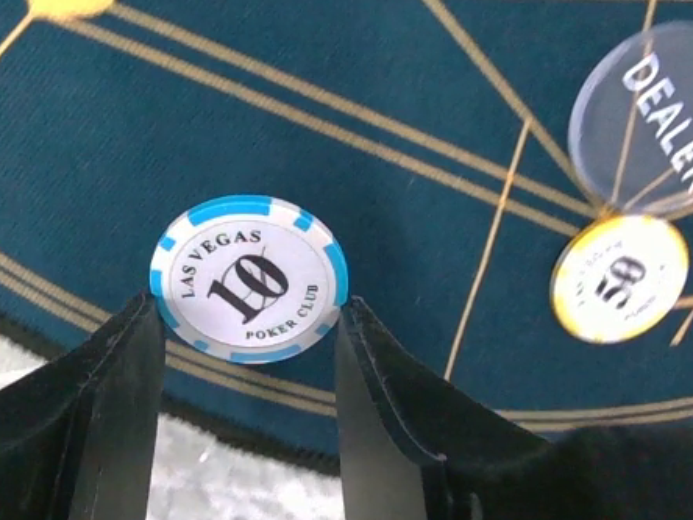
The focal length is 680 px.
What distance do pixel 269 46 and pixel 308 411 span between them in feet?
0.362

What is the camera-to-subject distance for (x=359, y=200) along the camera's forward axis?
18.4 centimetres

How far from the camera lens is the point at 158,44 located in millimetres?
158

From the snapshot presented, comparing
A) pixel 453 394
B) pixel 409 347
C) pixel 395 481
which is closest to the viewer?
pixel 395 481

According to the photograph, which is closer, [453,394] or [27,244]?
[453,394]

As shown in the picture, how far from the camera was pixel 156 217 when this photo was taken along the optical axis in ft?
0.579

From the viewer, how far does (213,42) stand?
0.524 feet

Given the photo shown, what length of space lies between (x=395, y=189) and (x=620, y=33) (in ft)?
0.225

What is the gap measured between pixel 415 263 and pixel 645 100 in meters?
0.073

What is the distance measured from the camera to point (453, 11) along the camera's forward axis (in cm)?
16.7

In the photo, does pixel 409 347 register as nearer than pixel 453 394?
No

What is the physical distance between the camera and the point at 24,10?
14.9cm

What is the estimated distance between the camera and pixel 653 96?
0.597 feet

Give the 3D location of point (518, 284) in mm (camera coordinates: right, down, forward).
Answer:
(49, 7, 204)

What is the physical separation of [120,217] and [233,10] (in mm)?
61

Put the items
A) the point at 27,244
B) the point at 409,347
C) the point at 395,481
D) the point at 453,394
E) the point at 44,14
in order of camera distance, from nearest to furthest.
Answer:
1. the point at 395,481
2. the point at 453,394
3. the point at 44,14
4. the point at 27,244
5. the point at 409,347

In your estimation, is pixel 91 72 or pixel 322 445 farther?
pixel 322 445

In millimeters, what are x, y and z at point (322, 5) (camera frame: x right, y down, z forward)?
(-6, -61, 160)

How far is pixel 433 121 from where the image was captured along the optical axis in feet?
0.584

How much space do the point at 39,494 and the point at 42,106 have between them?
0.395 ft

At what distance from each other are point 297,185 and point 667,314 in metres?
0.122

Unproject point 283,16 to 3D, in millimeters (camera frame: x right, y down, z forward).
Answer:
(-15, -59, 160)

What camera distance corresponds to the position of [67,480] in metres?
0.074
